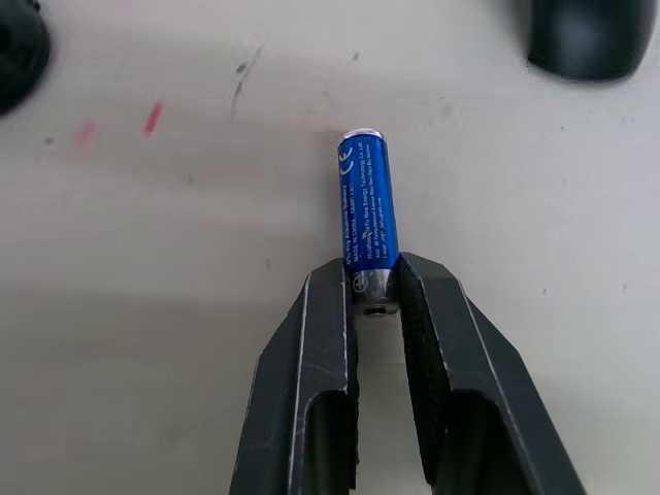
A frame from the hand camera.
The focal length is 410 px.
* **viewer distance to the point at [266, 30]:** 6 inches
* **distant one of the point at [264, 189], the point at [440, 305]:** the point at [264, 189]
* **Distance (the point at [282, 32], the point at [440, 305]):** 5 inches
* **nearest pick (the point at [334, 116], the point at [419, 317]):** the point at [419, 317]
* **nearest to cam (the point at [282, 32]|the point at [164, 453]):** the point at [164, 453]
